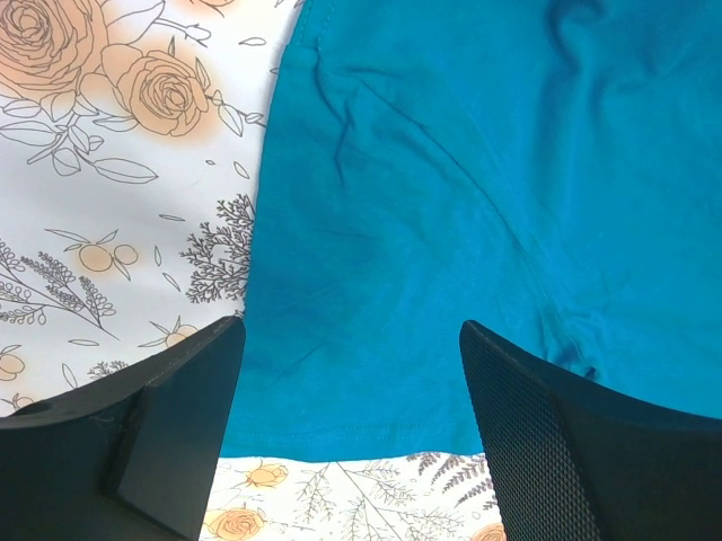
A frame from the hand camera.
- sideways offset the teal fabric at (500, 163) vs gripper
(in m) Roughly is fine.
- 0.06 m right
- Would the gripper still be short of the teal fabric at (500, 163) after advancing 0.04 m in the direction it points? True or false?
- True
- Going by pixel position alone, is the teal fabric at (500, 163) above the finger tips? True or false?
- True
